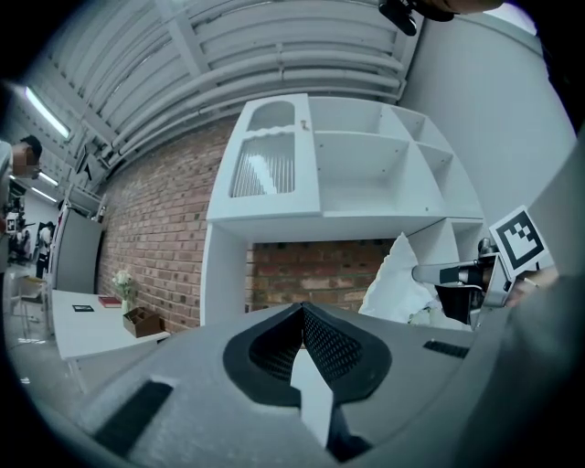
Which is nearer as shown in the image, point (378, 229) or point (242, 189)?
point (242, 189)

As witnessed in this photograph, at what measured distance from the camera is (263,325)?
7.0 centimetres

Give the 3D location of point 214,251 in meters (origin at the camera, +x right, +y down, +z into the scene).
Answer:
(-0.220, 0.049, 0.339)

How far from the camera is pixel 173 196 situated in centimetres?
77.4

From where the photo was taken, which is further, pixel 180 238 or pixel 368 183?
pixel 180 238

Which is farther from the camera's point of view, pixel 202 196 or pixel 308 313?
pixel 202 196

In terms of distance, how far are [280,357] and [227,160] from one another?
1.598ft

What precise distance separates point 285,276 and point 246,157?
476 mm

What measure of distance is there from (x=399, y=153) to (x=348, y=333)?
0.67m

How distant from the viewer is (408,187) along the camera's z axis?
17.63 inches

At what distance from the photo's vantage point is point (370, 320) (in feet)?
0.24

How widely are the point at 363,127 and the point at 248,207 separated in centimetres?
76.8

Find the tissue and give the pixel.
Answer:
[398,284]

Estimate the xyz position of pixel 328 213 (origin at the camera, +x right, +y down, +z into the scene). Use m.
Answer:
(0.077, -0.048, 0.321)

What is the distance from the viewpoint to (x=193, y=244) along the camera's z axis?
2.151 feet

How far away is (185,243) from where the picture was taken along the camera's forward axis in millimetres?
662

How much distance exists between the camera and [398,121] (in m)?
0.42

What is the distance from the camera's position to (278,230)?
41.6cm
